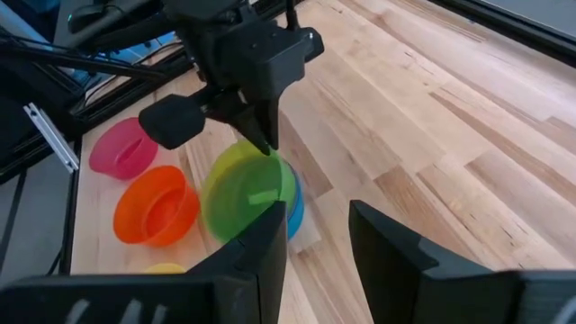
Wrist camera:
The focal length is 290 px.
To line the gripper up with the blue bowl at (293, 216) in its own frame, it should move 1.0 centimeters to the left and 11.6 centimeters down.
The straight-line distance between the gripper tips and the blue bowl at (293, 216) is 22.5 centimeters.
